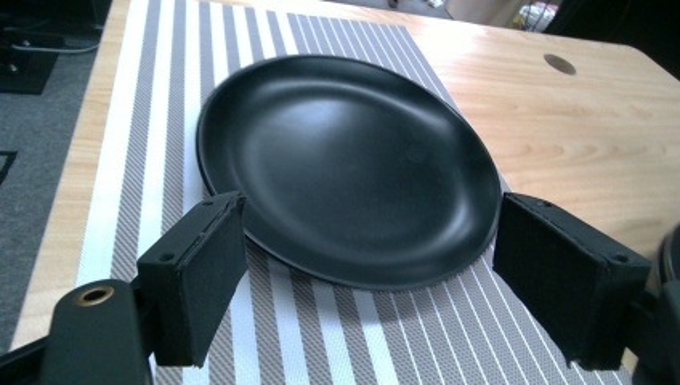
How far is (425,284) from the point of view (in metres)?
0.185

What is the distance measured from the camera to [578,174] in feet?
1.093

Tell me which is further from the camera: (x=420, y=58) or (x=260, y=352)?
(x=420, y=58)

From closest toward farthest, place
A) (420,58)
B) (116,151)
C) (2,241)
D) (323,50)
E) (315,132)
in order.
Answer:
(116,151) → (315,132) → (323,50) → (420,58) → (2,241)

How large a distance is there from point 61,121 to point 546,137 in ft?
3.931

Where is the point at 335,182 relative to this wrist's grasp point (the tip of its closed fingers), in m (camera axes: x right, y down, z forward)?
(-0.013, -0.015, 0.131)

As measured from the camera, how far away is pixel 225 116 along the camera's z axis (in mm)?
235

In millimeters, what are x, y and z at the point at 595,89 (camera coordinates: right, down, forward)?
(344, -140, 465)

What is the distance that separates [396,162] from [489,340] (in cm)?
13.6

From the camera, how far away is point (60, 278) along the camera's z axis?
0.168 m

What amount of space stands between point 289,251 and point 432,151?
0.152 m

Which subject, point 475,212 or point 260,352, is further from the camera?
point 475,212

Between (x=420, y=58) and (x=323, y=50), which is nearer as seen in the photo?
(x=323, y=50)

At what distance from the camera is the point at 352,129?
28.1cm

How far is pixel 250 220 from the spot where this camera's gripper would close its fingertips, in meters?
0.103

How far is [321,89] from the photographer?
0.969ft

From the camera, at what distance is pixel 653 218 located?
32.0 centimetres

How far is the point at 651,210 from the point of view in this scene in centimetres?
32.8

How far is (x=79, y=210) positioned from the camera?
0.190m

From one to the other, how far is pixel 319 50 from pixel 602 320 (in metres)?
0.338

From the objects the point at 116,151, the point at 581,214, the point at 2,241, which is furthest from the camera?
the point at 2,241

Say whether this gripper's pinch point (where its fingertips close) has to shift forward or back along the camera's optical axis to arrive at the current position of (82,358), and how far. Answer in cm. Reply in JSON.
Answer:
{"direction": "back", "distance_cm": 6.6}

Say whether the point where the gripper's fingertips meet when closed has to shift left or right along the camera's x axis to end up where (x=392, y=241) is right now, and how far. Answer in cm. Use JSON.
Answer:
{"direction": "right", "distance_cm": 2.4}

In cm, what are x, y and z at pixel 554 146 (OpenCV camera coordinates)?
(21.7, -4.7, 35.1)

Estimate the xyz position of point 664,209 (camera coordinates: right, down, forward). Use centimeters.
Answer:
(31.4, 1.6, 33.4)

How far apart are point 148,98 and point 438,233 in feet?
0.747

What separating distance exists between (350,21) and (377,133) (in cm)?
19.6
